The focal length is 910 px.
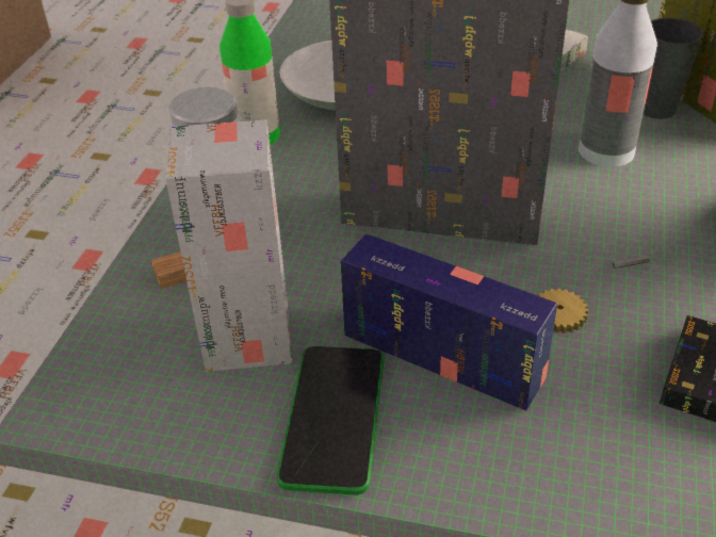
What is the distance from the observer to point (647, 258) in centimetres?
88.1

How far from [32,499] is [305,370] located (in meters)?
0.879

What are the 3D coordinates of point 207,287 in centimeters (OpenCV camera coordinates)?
(-12.0, 1.5, 73.0)

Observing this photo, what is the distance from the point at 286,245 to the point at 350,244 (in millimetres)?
64

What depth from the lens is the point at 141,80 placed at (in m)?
2.460

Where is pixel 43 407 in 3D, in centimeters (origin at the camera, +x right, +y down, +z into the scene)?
(-26.3, 11.6, 77.1)

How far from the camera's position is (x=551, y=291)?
845mm

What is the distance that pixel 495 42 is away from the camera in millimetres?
774

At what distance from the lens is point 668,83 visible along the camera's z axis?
104.1 cm

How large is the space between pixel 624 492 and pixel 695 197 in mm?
401

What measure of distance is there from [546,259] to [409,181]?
0.155 meters

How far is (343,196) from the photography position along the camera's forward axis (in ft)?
3.017

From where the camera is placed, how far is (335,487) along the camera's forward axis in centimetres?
69.1

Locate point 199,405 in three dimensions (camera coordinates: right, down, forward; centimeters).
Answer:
(-13.2, 11.5, 76.7)

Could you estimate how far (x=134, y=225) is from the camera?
1.990 meters

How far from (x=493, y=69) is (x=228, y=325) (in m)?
0.318

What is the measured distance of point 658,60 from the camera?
1.025m
